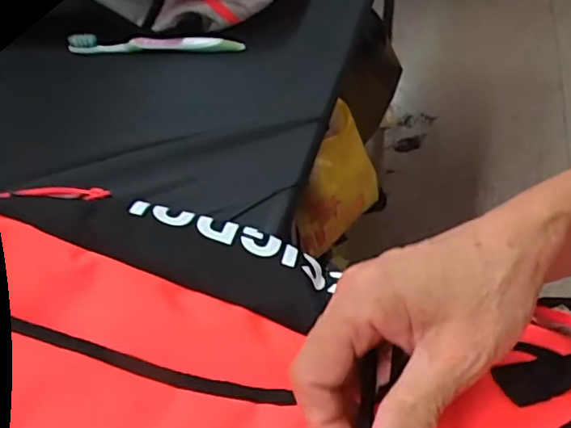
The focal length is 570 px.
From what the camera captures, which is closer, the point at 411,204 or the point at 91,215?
the point at 91,215

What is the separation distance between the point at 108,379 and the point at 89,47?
425 millimetres

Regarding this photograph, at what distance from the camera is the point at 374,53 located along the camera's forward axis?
39.12 inches

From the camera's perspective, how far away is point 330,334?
0.227m

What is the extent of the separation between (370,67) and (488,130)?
71.7cm

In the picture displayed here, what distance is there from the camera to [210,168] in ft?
1.474

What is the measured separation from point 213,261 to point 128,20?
14.83 inches

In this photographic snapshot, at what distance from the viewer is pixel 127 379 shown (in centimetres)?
28.3

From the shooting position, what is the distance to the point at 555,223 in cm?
24.5

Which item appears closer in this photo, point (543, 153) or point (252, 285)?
point (252, 285)

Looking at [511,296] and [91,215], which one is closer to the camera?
[511,296]

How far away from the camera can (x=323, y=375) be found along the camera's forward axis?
226mm

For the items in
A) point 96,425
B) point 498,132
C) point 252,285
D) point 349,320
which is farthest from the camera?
point 498,132

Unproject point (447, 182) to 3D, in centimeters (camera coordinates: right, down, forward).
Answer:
(46.2, -8.9, 161.2)

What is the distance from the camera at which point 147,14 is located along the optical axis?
0.621 m

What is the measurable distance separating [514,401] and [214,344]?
155 mm

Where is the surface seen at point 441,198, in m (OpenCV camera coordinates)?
(0.454, -0.046, 1.648)

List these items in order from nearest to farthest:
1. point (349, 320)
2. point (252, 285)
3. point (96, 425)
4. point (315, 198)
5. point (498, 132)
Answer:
point (349, 320) < point (96, 425) < point (252, 285) < point (315, 198) < point (498, 132)

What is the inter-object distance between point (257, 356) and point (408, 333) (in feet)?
0.366

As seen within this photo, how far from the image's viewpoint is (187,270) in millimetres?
345

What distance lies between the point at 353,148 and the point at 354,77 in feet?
0.817

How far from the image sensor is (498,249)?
0.236 meters

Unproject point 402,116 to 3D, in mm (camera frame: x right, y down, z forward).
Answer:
(343, -286, 1660)
